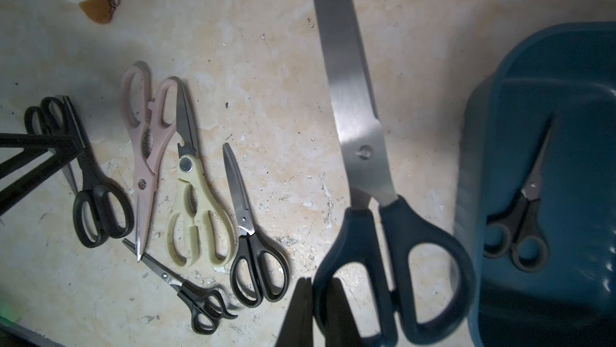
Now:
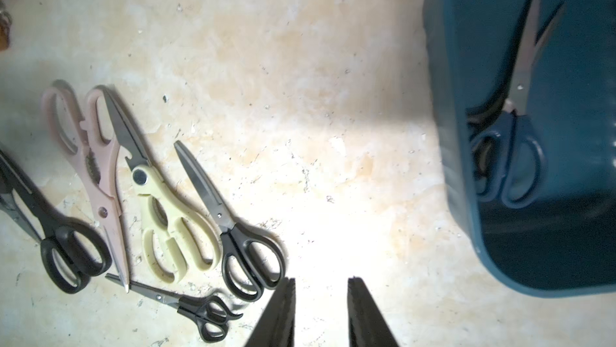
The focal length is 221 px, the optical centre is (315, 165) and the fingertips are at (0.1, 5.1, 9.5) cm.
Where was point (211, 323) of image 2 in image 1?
[204, 315]
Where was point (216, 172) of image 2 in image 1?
[252, 180]
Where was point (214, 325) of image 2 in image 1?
[207, 317]
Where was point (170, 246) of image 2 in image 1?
[192, 233]
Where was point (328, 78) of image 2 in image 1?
[372, 132]
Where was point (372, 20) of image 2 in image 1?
[421, 97]
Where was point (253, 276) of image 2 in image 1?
[257, 284]
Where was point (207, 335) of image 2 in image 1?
[197, 325]
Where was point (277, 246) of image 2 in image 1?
[286, 263]
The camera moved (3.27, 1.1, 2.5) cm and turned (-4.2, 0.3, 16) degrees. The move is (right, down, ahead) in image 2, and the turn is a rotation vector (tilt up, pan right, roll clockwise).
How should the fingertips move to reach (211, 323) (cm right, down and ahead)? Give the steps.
In image 1: (204, 315)
Lens distortion: small
Without the rotation = (204, 315) rotated by (4.2, -0.3, -16) degrees = (249, 316)
Disparity in x = 249 - 211 = 38 px
Pixels from centre = 249 - 315 = -66 px
Depth = (focal length * move right - pixels from centre * move ahead) / disparity = (221 * 3.27 - (-66) * 2.5) / 38 = (722.67 - (-165)) / 38 = 887.67 / 38 = 23.4 cm
Right of the camera: about -11.2 cm
Down from the camera: about 15.7 cm
From the fingertips = (right, down, depth) - fingertips = (-11.2, 15.7, 23.4) - (0.1, 5.1, 9.5) = (-11.3, 10.6, 13.9) cm
Between the fingers? no
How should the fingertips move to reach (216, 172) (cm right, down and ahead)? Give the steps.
In image 1: (252, 180)
Lens distortion: small
Without the rotation = (252, 180) rotated by (4.2, -0.3, -16) degrees = (255, 181)
Disparity in x = 255 - 216 = 39 px
Pixels from centre = 255 - 315 = -60 px
Depth = (focal length * move right - pixels from centre * move ahead) / disparity = (221 * 3.27 - (-60) * 2.5) / 39 = (722.67 - (-150)) / 39 = 872.67 / 39 = 22.4 cm
Right of the camera: about -10.2 cm
Down from the camera: about 0.7 cm
From the fingertips = (right, down, depth) - fingertips = (-10.2, 0.7, 22.4) - (0.1, 5.1, 9.5) = (-10.3, -4.4, 12.9) cm
Between the fingers? no
